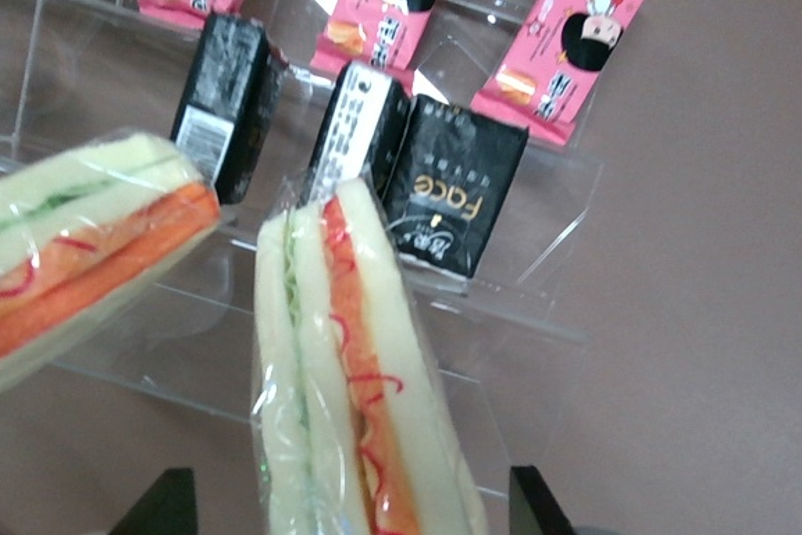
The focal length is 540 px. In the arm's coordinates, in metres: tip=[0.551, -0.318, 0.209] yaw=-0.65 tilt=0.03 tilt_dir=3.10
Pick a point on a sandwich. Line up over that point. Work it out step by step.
Sandwich: pixel (359, 428)
Where the gripper would land: (357, 472)
Offset right in the image ≈ 0.001 m
Offset up in the image ≈ 0.015 m
Image right, in the arm's axes = (cos(yaw), sin(yaw)) = (cos(-0.65), sin(-0.65)) = (0.796, -0.605)
Image up, in the arm's axes = (-sin(yaw), cos(yaw)) = (0.605, 0.796)
Move = offset right × image right + offset up × image up = 0.001 × (0.796, -0.605) + 0.015 × (0.605, 0.796) = (0.010, 0.011) m
Target = tip + move = (0.551, -0.318) + (0.010, 0.011) = (0.561, -0.307) m
Distance to move = √(0.010² + 0.011²) = 0.015 m
Lined up already (within 0.02 m)? 0.015 < 0.02, so yes
